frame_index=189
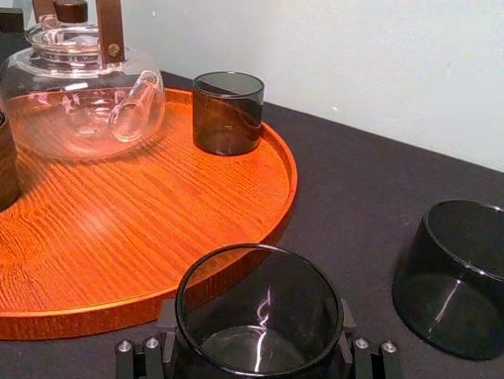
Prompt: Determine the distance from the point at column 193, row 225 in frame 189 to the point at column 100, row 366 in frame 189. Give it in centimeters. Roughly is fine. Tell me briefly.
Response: That's roughly 11 centimeters.

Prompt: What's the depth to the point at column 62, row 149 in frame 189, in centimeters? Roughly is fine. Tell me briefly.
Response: Close to 31 centimeters.

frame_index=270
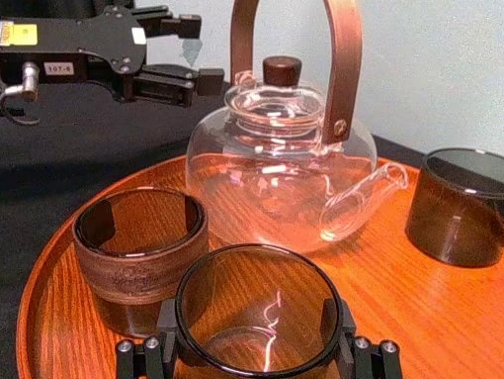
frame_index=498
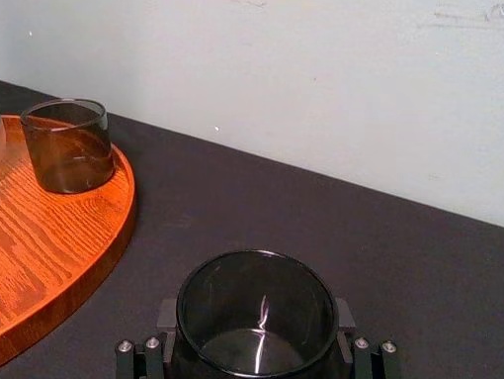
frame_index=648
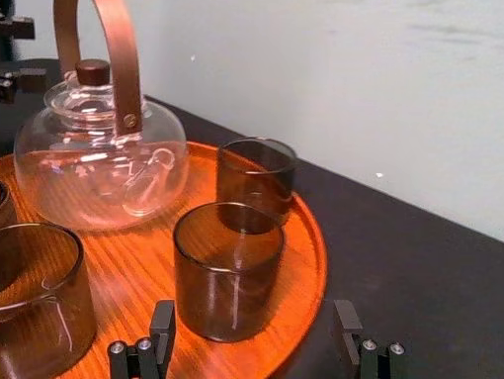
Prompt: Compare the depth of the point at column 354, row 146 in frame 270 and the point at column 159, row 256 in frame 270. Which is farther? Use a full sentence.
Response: The point at column 354, row 146 in frame 270 sits farther back.

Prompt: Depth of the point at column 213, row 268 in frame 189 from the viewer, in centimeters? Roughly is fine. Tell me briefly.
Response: Maybe 18 centimeters.

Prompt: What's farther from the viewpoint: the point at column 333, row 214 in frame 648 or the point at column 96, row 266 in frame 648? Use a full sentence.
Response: My answer is the point at column 333, row 214 in frame 648.

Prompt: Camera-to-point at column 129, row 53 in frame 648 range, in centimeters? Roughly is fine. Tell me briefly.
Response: Depth: 25 centimeters.

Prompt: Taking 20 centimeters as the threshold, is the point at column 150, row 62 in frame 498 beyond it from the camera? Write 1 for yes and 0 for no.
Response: 1

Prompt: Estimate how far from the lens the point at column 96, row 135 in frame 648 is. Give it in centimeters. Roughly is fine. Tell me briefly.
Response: That's 28 centimeters.

